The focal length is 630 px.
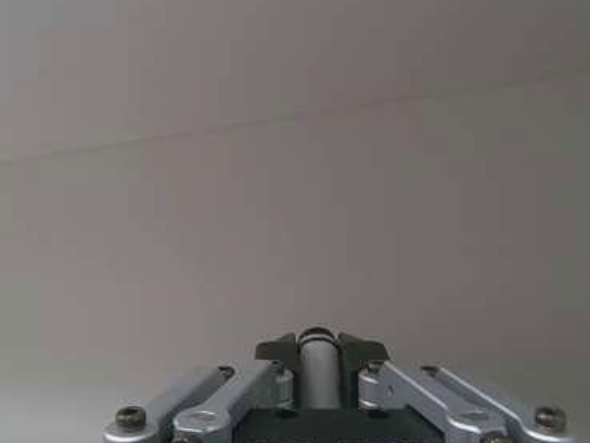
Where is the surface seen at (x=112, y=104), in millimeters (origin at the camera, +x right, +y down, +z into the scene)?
(-96, -61, 326)

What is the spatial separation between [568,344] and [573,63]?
0.141 m

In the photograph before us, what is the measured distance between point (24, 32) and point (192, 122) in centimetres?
17.4

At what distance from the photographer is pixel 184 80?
0.286 m

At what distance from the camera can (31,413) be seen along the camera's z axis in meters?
0.485

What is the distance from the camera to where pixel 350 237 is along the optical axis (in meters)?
0.373

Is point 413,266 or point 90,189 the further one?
point 90,189

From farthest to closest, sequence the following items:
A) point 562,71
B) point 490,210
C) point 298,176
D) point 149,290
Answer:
point 149,290
point 298,176
point 490,210
point 562,71

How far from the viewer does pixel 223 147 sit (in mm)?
411

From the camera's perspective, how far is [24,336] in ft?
1.598

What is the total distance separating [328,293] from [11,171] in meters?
0.283

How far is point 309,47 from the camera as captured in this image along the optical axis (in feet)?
0.811

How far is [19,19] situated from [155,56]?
0.059 meters

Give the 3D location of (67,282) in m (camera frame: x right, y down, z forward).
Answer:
(-0.171, 0.046, 0.468)

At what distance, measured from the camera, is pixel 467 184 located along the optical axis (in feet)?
1.131

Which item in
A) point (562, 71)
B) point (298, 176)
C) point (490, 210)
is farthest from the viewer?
point (298, 176)

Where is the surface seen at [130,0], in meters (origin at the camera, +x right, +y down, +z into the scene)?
(-0.051, -0.068, 0.190)

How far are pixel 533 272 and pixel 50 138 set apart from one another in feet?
1.011

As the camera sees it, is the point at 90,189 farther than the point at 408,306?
Yes

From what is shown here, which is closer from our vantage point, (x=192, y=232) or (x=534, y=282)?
(x=534, y=282)

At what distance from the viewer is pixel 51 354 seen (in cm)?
47.5

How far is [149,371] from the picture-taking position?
1.428 feet

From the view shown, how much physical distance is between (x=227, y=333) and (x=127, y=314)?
0.083 metres
